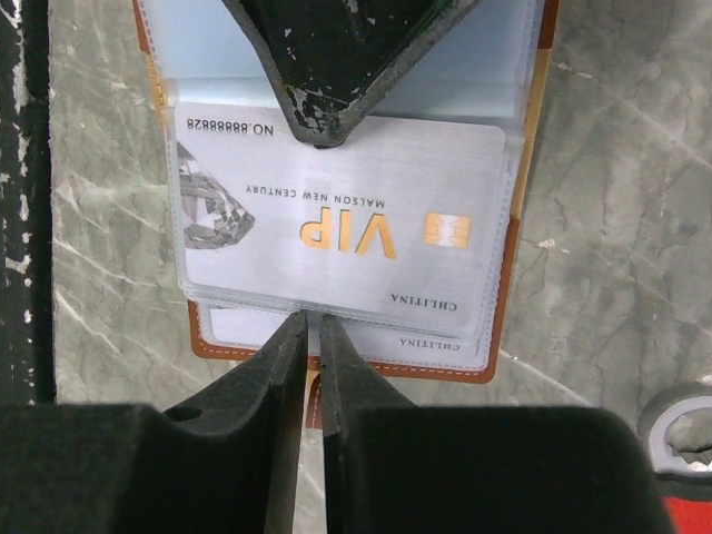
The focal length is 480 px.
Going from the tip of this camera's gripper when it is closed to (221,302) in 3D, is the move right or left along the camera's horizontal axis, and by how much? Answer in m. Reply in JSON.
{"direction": "left", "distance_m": 0.029}

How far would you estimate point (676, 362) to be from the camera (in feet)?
0.507

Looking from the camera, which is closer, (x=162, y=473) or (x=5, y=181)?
(x=162, y=473)

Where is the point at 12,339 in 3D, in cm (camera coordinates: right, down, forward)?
(-13.4, 2.8, 18.0)

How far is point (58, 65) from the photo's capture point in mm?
145

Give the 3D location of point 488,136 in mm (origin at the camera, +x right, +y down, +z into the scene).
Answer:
(32, -32, 119)

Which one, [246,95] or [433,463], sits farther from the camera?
[246,95]

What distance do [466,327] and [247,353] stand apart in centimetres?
7.3

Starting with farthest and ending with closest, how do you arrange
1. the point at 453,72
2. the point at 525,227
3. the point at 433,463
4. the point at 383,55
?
the point at 525,227 → the point at 453,72 → the point at 383,55 → the point at 433,463

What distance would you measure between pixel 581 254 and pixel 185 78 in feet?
0.407

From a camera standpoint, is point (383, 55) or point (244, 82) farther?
point (244, 82)

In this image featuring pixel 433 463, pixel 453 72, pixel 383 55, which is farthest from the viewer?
pixel 453 72

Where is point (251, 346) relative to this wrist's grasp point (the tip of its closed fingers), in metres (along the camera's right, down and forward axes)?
(-0.021, 0.008, 0.010)

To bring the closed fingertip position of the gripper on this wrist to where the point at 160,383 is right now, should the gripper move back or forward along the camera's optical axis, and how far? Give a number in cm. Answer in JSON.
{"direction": "forward", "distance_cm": 3.1}

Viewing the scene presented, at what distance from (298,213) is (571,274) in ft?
0.277

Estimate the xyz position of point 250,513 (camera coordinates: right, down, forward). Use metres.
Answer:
(-0.013, 0.031, 0.060)

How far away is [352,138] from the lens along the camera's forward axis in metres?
0.124

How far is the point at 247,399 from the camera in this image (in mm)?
80

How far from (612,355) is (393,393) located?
10.3 centimetres

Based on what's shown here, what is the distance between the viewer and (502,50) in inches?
4.50

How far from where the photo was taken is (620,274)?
14.8cm

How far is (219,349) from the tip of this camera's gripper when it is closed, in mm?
37

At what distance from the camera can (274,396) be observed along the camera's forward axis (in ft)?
0.270

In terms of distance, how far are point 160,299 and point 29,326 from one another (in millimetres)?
58

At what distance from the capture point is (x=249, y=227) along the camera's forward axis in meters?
0.137

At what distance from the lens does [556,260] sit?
14.8 cm

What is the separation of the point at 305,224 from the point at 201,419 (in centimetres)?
7.3
